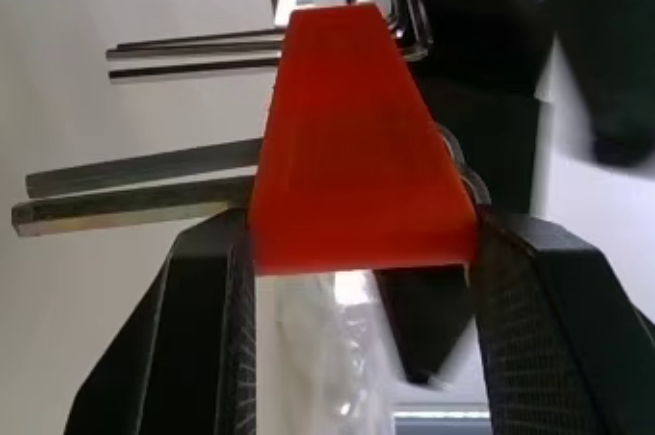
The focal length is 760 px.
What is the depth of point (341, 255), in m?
0.09
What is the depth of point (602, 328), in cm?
6.7
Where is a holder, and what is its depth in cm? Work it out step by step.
Location: (357, 158)
Edges: (262, 142), (439, 134)
Apparent size = √((439 - 262)² + (142 - 134)²) = 177 px
Actual size ≈ 2.5 cm
Distance = focal length · actual size / apparent size = 760 · 2.5 / 177 = 10.7 cm
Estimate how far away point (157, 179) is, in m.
0.11
